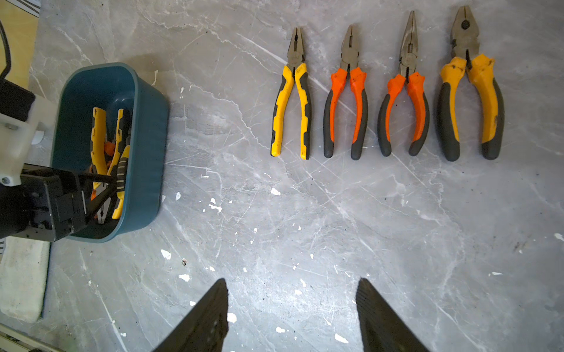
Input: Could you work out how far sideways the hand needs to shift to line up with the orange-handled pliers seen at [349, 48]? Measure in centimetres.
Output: right: 7.8
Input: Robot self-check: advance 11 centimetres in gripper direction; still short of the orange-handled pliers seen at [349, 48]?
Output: Yep.
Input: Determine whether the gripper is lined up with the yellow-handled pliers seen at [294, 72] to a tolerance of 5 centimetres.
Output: Nope.
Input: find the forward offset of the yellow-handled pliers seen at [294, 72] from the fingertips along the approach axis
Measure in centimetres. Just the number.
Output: 24.5
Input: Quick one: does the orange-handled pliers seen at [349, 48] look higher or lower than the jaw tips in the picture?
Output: Higher.
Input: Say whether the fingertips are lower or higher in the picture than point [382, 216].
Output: Lower.
